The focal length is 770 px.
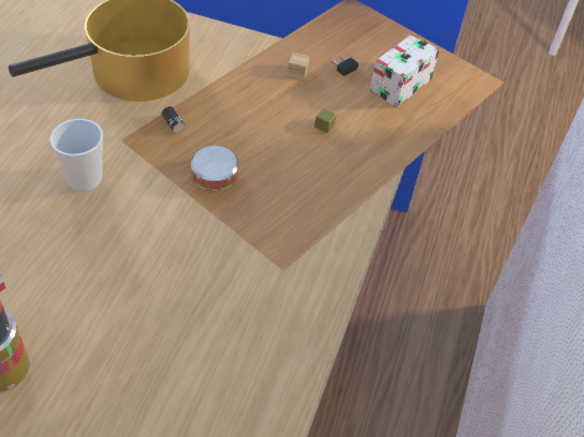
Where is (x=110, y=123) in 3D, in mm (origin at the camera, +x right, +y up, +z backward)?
(-343, 180, -1441)

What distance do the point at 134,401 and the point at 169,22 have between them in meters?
0.801

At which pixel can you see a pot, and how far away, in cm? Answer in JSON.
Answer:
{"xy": [130, 36], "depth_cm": 158.7}

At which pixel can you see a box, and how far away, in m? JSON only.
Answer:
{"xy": [403, 69], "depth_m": 1.475}

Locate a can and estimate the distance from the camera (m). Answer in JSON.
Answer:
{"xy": [215, 167], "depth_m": 1.341}

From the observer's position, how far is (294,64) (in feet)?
5.034

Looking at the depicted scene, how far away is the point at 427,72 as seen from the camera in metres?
1.543

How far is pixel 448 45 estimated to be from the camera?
1790 mm

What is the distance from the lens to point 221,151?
136.7 centimetres

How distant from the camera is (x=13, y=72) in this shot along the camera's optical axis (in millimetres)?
1313

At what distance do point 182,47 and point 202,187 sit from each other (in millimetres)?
296

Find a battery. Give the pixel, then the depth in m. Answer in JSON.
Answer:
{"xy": [172, 119], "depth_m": 1.423}

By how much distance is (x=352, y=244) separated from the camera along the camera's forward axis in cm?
130.3

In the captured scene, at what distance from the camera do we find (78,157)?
1250mm

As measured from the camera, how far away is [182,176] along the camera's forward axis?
1.370 meters

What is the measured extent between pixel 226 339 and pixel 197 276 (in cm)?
12.3

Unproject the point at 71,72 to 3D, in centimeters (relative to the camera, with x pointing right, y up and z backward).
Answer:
(-44.5, 29.4, -152.4)
